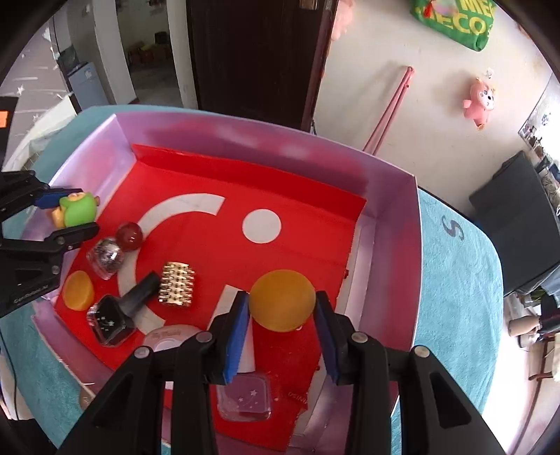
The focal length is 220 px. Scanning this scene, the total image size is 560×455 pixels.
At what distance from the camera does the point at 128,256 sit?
0.155 meters

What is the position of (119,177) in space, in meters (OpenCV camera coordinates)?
(-0.188, -0.076, 0.190)

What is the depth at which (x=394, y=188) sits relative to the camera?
0.145 meters

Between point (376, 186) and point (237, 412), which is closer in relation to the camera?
point (237, 412)

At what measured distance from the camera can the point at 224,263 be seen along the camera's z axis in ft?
0.527

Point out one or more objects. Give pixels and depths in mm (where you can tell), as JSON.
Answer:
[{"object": "red floor", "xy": [301, 224], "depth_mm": 174}, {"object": "dark door", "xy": [259, 53]}, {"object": "pink plush", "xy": [478, 102]}, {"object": "orange ball", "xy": [282, 300], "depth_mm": 108}]

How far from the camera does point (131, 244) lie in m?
0.145

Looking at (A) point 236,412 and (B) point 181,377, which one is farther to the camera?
(A) point 236,412

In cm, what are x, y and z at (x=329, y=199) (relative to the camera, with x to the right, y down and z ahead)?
(3.9, -3.5, 16.8)

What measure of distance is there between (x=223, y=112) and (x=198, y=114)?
3.635 ft

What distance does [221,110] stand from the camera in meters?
1.010

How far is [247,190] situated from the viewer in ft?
0.604

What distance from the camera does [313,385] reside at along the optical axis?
126 mm

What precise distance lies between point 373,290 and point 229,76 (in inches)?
42.41

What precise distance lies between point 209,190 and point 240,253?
0.070 m

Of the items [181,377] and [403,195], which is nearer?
[181,377]

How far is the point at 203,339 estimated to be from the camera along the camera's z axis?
0.231 ft

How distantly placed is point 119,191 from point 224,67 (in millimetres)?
949
